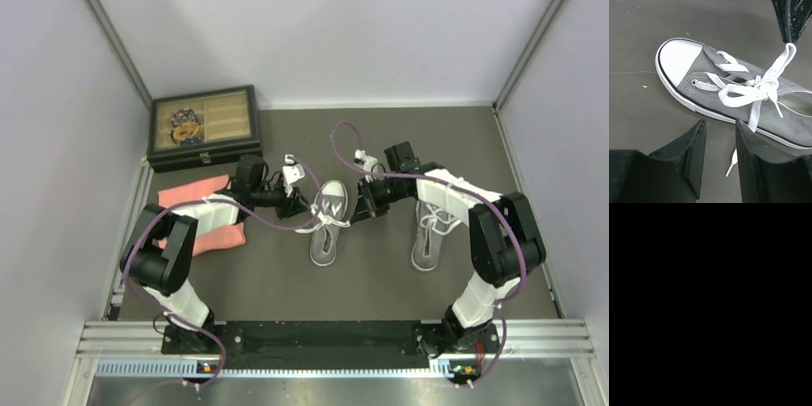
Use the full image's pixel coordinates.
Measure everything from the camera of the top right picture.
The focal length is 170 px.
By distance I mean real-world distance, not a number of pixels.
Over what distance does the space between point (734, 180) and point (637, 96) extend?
0.18 metres

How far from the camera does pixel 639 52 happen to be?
0.27m

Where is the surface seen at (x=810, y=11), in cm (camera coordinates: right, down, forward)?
(10.4, -9.3, 16.4)

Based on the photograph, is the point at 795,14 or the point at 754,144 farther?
the point at 795,14

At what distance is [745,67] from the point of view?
0.20 metres

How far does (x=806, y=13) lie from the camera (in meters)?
0.16

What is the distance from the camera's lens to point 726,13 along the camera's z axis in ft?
0.97

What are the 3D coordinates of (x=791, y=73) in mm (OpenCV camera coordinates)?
(131, -46, 260)

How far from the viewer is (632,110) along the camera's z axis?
241 mm

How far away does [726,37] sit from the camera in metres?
0.28

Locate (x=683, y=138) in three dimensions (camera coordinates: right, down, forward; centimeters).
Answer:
(-1.6, 2.2, 9.8)

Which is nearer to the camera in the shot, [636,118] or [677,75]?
[677,75]

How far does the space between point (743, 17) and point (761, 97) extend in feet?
0.62

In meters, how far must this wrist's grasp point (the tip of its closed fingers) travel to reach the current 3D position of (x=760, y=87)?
0.06

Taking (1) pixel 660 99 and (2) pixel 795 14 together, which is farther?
(1) pixel 660 99

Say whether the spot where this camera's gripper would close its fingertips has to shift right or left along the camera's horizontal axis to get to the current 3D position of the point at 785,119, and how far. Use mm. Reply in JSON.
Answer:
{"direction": "right", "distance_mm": 83}

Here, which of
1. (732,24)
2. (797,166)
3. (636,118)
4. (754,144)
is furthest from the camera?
(732,24)

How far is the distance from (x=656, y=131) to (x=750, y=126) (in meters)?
0.13

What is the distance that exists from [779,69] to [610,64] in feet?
0.81

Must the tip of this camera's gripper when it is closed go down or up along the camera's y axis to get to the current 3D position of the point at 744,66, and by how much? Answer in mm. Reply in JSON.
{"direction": "up", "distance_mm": 62}

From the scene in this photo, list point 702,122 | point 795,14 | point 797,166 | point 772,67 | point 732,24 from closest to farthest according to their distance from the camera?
1. point 797,166
2. point 702,122
3. point 795,14
4. point 772,67
5. point 732,24

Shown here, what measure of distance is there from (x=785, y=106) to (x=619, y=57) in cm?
25.8

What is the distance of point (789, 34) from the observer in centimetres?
17.4

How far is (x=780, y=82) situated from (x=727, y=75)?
6.5cm

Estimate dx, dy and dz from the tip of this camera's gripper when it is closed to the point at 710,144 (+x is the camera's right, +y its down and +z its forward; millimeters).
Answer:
(-9, 40, 79)

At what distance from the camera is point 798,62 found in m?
0.27

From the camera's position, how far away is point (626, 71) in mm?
260
